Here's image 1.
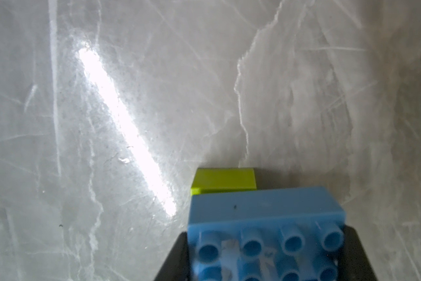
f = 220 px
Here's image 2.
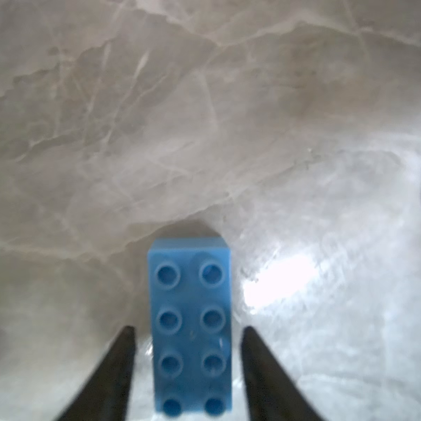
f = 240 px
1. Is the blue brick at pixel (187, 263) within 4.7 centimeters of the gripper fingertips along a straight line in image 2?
yes
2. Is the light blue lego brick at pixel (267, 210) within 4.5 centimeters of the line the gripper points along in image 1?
yes
